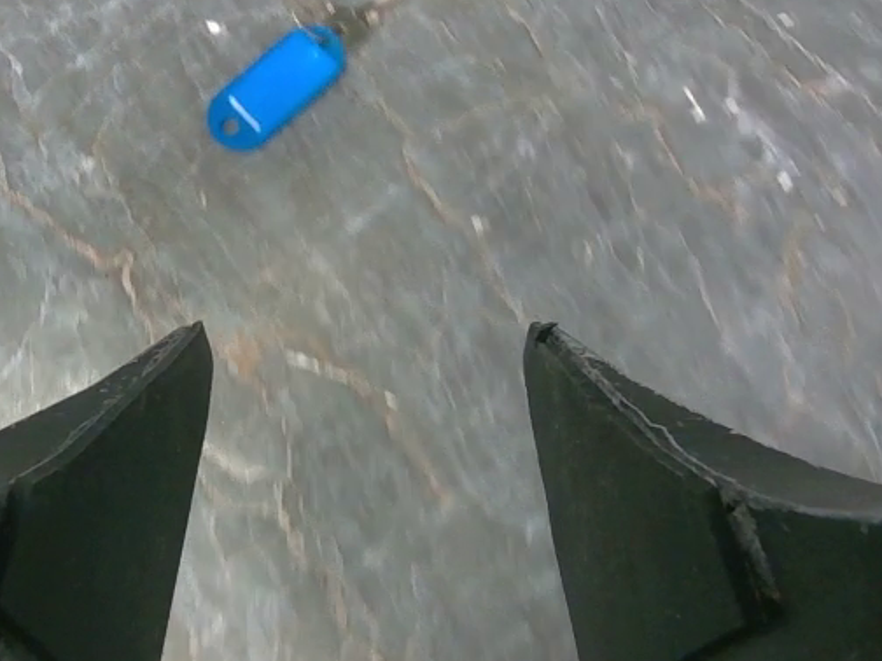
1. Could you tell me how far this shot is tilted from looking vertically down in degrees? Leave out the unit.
10
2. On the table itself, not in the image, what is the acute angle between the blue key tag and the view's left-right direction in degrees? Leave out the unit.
42
